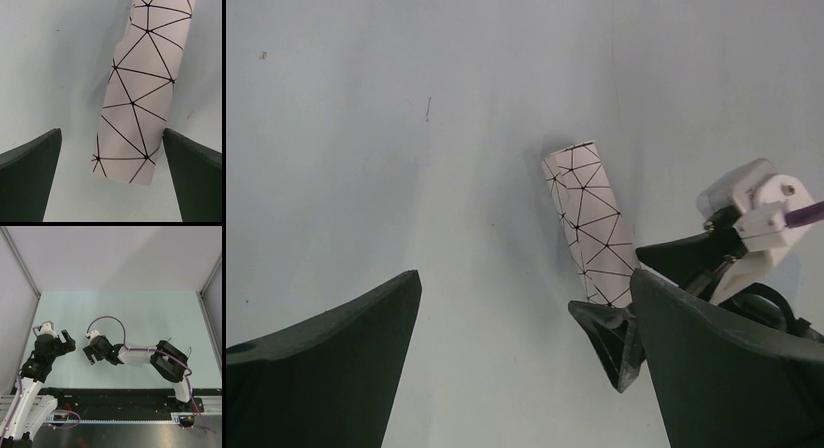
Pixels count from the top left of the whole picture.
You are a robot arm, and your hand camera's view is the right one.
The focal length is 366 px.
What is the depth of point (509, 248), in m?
0.342
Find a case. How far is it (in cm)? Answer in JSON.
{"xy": [589, 223], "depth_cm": 33.8}
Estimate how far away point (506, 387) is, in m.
0.322
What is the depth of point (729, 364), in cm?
7.7
